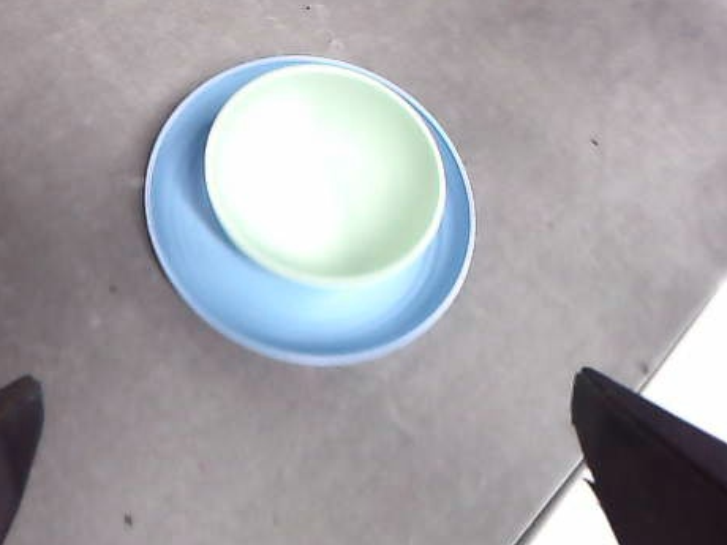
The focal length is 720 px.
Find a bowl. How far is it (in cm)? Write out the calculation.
Location: (324, 179)
Endpoints: (206, 174), (443, 174)
Apparent span = 443 - 206 = 237 px
Physical span ≈ 13.8 cm
Depth = focal length * physical span / apparent span = 720 * 13.8 / 237 = 41.9 cm
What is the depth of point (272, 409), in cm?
39.9
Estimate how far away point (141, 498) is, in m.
0.369
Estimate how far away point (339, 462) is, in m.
0.395
